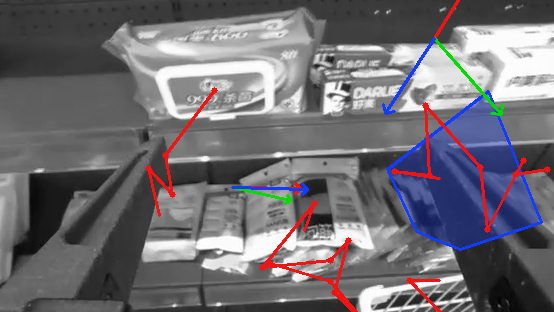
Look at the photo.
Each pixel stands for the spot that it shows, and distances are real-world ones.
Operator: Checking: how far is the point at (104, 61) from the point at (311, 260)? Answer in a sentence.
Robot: From the point at (104, 61) to the point at (311, 260) it is 21.3 inches.
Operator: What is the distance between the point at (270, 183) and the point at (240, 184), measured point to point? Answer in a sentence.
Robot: The point at (270, 183) and the point at (240, 184) are 3.4 inches apart.
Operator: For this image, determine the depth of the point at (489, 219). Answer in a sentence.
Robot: Along the camera's viewing axis, the point at (489, 219) is 3.4 inches out.
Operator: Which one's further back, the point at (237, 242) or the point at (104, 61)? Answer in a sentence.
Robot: When the point at (237, 242) and the point at (104, 61) are compared by camera distance, the farther is the point at (237, 242).
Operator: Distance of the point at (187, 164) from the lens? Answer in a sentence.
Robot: From the lens, the point at (187, 164) is about 32.1 inches away.
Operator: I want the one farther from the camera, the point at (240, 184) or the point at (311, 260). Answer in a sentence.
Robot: As for the point at (240, 184) and the point at (311, 260), the farther away is the point at (240, 184).
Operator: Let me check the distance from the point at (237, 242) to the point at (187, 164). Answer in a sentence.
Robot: The straight-line distance between the point at (237, 242) and the point at (187, 164) is 9.2 inches.
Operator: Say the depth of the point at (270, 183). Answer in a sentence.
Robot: The point at (270, 183) lies at roughly 31.2 inches from the camera.
